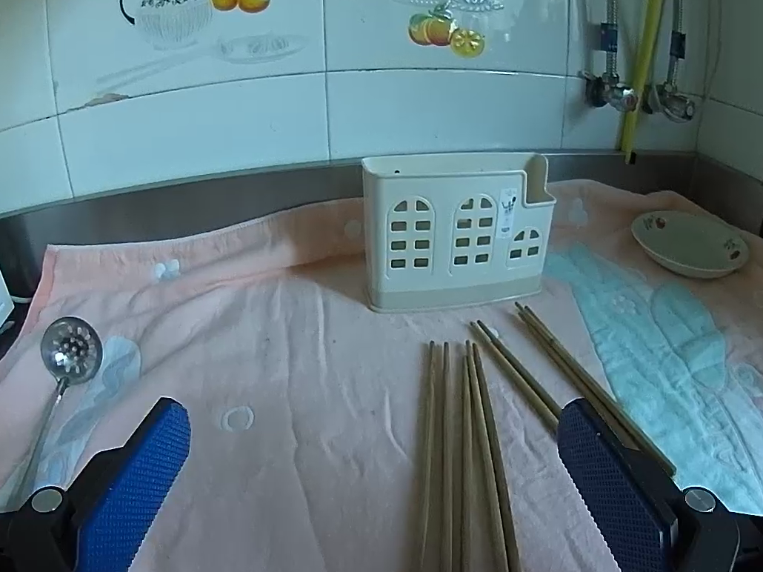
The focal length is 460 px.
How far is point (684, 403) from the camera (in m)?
0.316
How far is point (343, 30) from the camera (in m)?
0.466
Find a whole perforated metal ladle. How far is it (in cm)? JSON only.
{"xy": [70, 345], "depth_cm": 35.2}
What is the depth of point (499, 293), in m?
0.465
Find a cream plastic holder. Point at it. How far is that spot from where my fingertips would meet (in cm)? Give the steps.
Where the fingertips would meet: at (372, 393), depth ≈ 13.1 cm
Cream plastic holder: at (457, 228), depth ≈ 42.1 cm
Ahead = object depth − fingertip depth = 42.1 − 13.1 = 29.0 cm
Right of the fingertips ≈ 7.9 cm
Down from the fingertips ≈ -7.8 cm
Total distance = √(ahead² + right² + down²) = √(29.0² + 7.9² + (-7.8)²) = 31.1 cm
